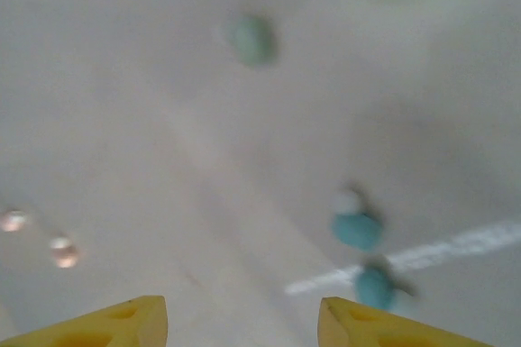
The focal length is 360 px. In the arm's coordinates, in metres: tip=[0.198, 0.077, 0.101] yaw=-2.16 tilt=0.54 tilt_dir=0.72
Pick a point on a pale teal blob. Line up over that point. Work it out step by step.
Pale teal blob: at (251, 33)
Where the gripper would land: (334, 208)
Offset right in the image ~ -0.046 m
Offset up in the image ~ 0.075 m
Image right, in the arm's axes = (cos(yaw), sin(yaw)) = (cos(-2.16), sin(-2.16)) = (-0.556, -0.831)
Image up, in the arm's axes = (-sin(yaw), cos(yaw)) = (0.831, -0.556)
Move = offset right * image right + offset up * image up = -0.046 * (-0.556, -0.831) + 0.075 * (0.831, -0.556) = (0.088, -0.003) m
New position = tip + move = (0.198, 0.077) + (0.088, -0.003) = (0.286, 0.074) m
Length of the move = sqrt(0.088**2 + (-0.003)**2) = 0.088 m
Lined up to begin with (within 0.02 m)? 0.088 >= 0.02, so no
